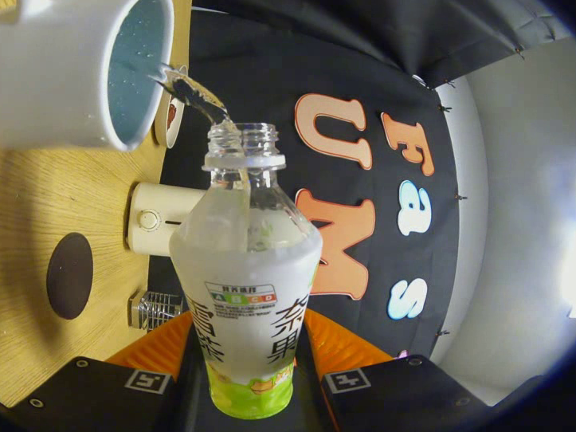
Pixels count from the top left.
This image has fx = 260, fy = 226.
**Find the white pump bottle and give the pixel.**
Not in the image.

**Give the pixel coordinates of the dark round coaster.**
(69, 275)

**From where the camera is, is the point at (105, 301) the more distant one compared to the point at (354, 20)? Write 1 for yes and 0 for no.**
0

